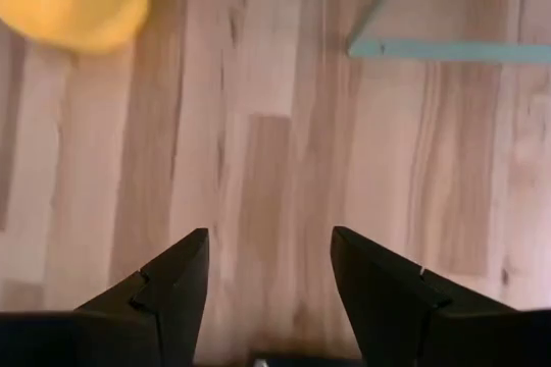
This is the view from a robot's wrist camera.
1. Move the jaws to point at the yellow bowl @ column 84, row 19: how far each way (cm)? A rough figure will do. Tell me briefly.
14 centimeters to the left and 9 centimeters up.
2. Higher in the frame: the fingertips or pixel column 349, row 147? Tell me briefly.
Pixel column 349, row 147 is higher in the frame.
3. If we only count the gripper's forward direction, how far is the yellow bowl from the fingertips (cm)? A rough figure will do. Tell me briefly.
That'd be 20 centimeters.
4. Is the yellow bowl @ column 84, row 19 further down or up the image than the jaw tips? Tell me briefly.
The yellow bowl @ column 84, row 19 is further up in the image.
